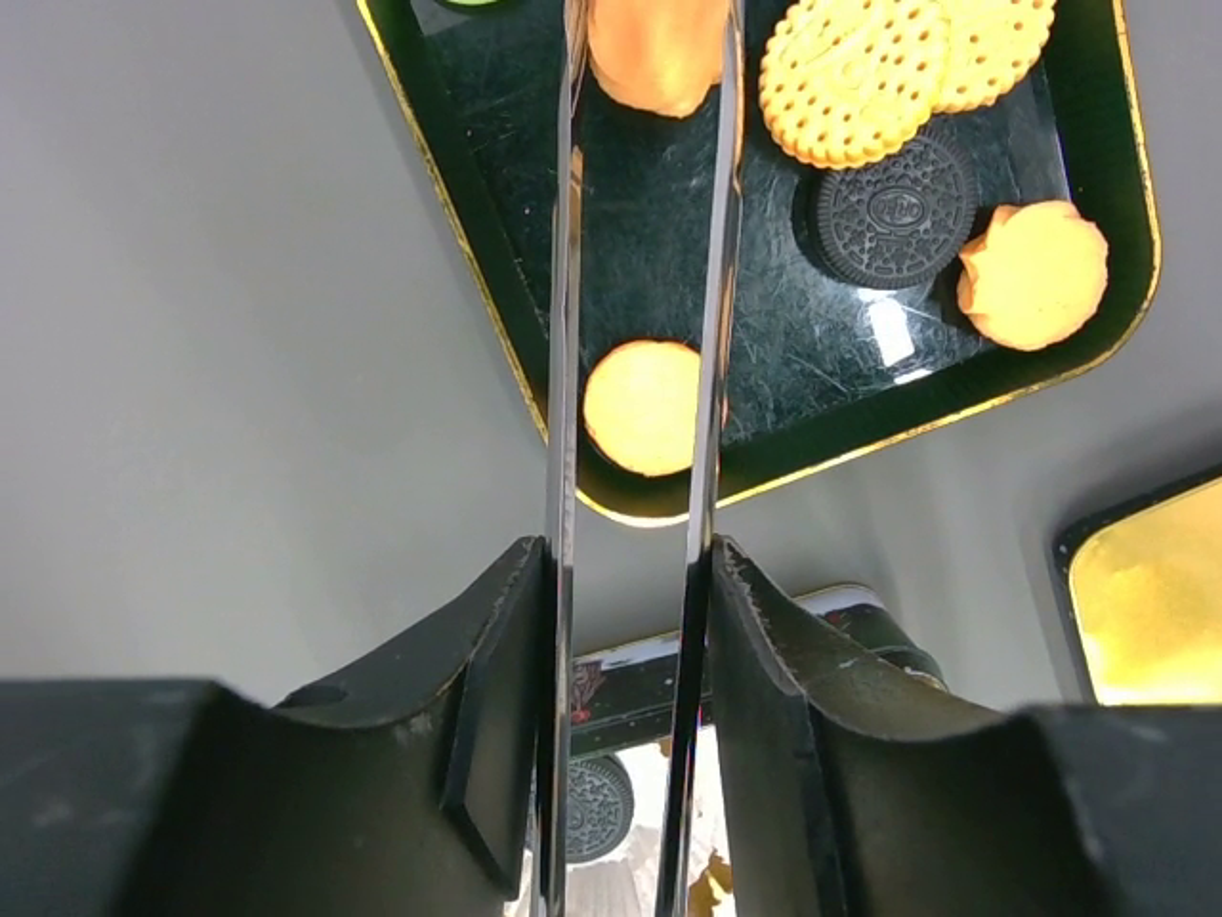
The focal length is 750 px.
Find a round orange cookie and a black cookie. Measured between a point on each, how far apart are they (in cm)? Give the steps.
Round orange cookie: pixel (1033, 281), depth ~ 21.2 cm
Black cookie: pixel (892, 218), depth ~ 20.9 cm
Offset in the image plane ~ 4.5 cm
Depth offset = 21.2 - 20.9 = 0.3 cm
Total distance = sqrt(offset in the image plane**2 + depth offset**2) = sqrt(4.5**2 + 0.3**2) = 4.5 cm
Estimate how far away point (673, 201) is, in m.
0.220
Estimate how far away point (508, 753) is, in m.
0.101
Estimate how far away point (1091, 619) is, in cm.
26.2
